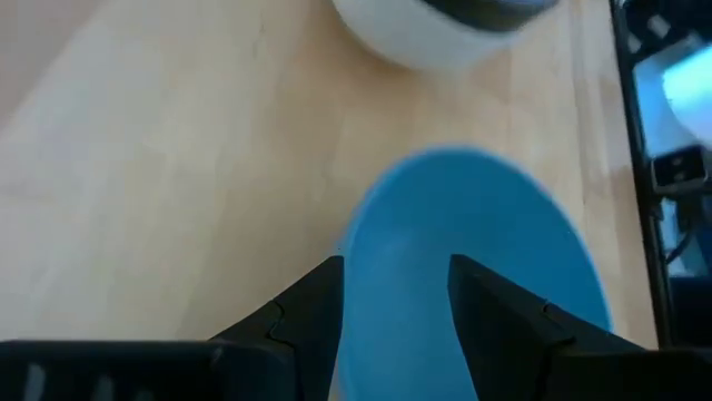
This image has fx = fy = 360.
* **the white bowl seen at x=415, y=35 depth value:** 7.8 inches
